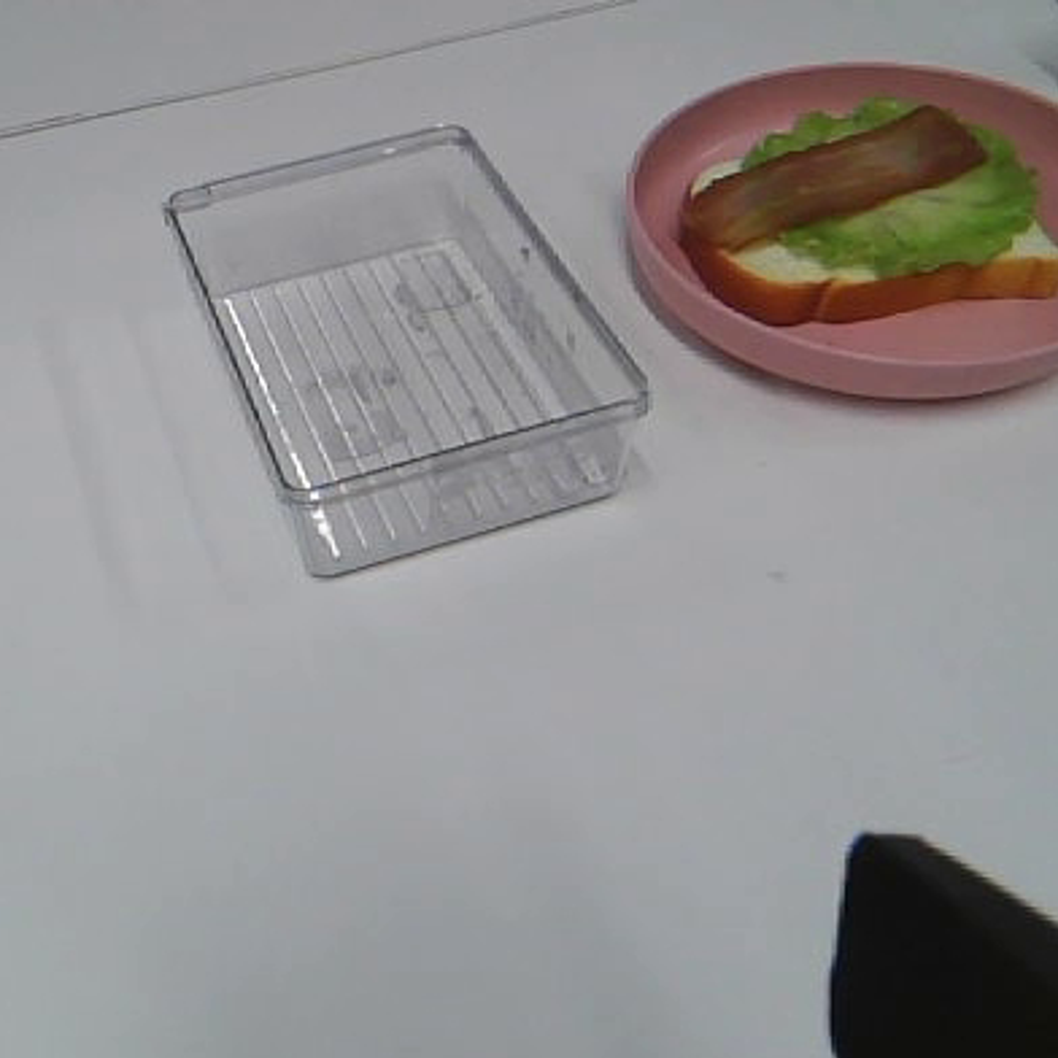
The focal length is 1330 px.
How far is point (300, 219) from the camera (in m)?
0.569
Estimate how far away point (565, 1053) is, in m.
0.357
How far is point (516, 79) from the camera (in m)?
0.685
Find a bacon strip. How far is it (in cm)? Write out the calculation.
Location: (819, 182)
Endpoints: (687, 228), (969, 132)
Span in the image = sqrt((969 - 687)**2 + (228 - 132)**2) = 298 px
Physical span ~ 12.5 cm
Distance from the camera = focal length * physical span / span in the image = 1330 * 12.5 / 298 = 55.8 cm
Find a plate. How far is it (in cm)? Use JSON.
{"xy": [962, 349], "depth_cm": 52.5}
